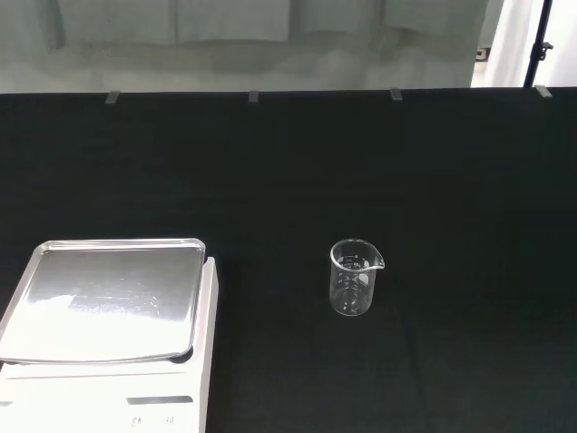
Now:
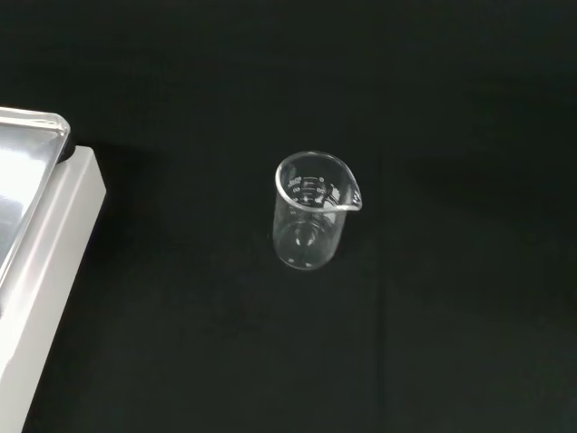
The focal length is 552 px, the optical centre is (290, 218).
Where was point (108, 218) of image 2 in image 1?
[222, 302]
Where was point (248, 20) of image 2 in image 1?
[281, 169]
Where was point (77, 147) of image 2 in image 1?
[208, 257]
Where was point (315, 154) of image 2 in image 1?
[352, 240]
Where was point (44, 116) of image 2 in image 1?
[188, 240]
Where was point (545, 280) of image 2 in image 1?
[510, 304]
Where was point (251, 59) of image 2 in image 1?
[289, 193]
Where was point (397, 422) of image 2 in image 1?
[432, 397]
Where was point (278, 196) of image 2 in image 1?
[332, 266]
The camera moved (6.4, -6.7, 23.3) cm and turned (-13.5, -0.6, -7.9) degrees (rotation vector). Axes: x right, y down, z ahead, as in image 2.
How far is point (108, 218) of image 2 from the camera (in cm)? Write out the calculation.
In image 1: (222, 302)
Lens distortion: small
With the camera's turn undone = (222, 302) rotated by (13.5, 0.6, 7.9) degrees = (226, 162)
Parallax in x = 226 − 108 = 118 px
Pixels from centre = 226 − 290 = -64 px
Depth = (focal length × move right − pixels from centre × move ahead) / parallax = (552 × 6.4 − (-64) × 23.3) / 118 = (3532.8 − (-1491.2)) / 118 = 5024 / 118 = 42.6 cm
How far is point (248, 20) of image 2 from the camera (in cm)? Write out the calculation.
In image 1: (281, 169)
Lens distortion: small
With the camera's turn undone = (281, 169) rotated by (13.5, 0.6, 7.9) degrees = (303, 33)
Parallax in x = 303 − 248 = 55 px
Pixels from centre = 303 − 290 = 13 px
Depth = (focal length × move right − pixels from centre × move ahead) / parallax = (552 × 6.4 − 13 × 23.3) / 55 = (3532.8 − 302.9) / 55 = 3229.9 / 55 = 58.7 cm
